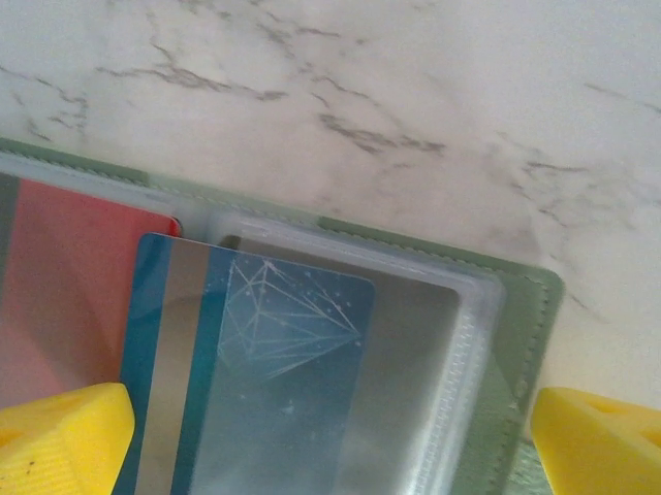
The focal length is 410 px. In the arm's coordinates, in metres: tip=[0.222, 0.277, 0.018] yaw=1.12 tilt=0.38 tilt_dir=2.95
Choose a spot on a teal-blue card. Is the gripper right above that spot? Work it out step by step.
Teal-blue card: pixel (244, 348)
Spot straight below the gripper: (332, 407)
Error right in the picture: about -0.019 m
Error up in the picture: about 0.015 m
Picture right, in the arm's axes = (cos(yaw), sin(yaw)) = (cos(1.12), sin(1.12)) = (0.436, 0.900)
Picture up, in the arm's axes = (-sin(yaw), cos(yaw)) = (-0.900, 0.436)
Move = error right * picture right + error up * picture up = -0.019 * (0.436, 0.900) + 0.015 * (-0.900, 0.436) = (-0.022, -0.011) m
Target = tip + move = (0.222, 0.277) + (-0.022, -0.011) = (0.200, 0.266) m
Length of the move = sqrt((-0.022)^2 + (-0.011)^2) = 0.025 m
Lined up (within 0.02 m)? 0.025 >= 0.02, so no
